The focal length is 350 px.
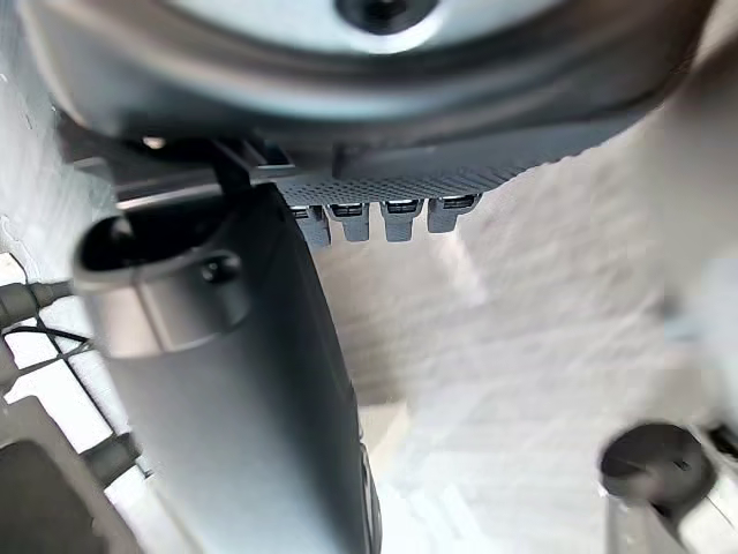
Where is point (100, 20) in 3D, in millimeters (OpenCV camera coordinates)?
(-33, -31, 40)

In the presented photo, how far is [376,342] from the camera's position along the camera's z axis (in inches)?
40.06

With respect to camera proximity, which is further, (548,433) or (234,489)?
(548,433)

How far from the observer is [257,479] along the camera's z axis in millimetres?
59

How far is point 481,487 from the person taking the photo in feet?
3.267

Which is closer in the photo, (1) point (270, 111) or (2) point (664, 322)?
(1) point (270, 111)

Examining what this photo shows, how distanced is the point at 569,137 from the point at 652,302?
0.698 m

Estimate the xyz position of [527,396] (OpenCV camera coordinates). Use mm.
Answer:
(351, 264, 805)

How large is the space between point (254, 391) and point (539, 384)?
2.773ft

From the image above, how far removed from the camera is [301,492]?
62 mm

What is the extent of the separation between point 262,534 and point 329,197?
7.3cm

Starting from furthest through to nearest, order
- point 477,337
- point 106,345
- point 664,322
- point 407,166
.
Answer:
point 477,337
point 664,322
point 407,166
point 106,345

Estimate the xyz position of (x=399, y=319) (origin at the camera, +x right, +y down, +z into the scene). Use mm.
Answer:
(64, 100, 934)

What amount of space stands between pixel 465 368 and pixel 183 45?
2.958 ft

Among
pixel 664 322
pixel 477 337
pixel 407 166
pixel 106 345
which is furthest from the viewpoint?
pixel 477 337

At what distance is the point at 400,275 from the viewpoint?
0.879 metres

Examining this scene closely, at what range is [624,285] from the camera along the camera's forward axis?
613 mm

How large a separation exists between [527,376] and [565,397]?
8.4 centimetres

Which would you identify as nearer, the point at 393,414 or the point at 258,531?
the point at 258,531

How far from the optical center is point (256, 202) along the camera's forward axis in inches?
2.31

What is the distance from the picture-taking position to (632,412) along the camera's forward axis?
685mm

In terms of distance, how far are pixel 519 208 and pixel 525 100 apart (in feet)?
2.201

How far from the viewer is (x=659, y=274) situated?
577 millimetres
